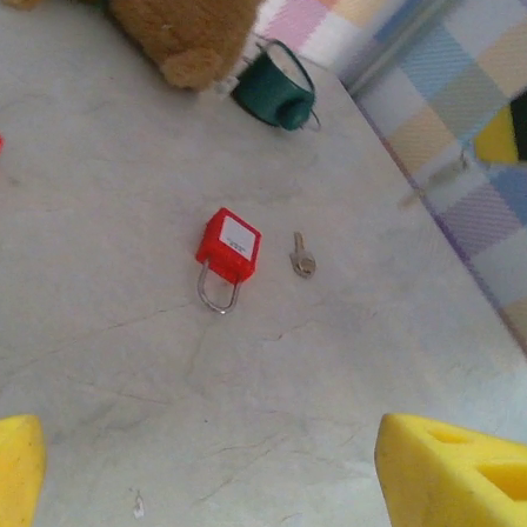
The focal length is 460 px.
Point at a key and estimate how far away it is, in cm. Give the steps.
Pixel: (304, 257)
Edges: (294, 244), (310, 277)
Apparent size = √((310 - 294)² + (277 - 244)²) = 37 px
True size ≈ 3.3 cm
Depth = focal length · true size / apparent size = 460 · 3.3 / 37 = 41.0 cm
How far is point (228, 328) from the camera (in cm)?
30.3
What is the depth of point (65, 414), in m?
0.21
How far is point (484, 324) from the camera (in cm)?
57.1
